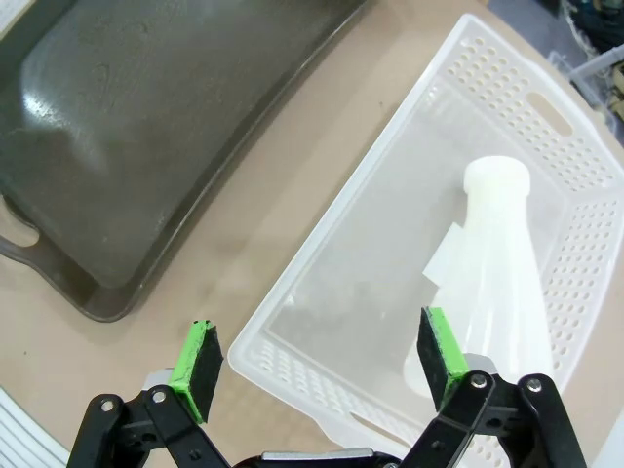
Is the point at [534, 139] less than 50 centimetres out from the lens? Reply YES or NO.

YES

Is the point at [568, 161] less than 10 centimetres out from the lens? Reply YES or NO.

NO

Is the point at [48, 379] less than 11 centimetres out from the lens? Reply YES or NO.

NO

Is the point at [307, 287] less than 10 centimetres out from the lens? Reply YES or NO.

NO

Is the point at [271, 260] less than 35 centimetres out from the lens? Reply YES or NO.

YES

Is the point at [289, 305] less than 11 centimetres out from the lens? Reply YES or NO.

NO

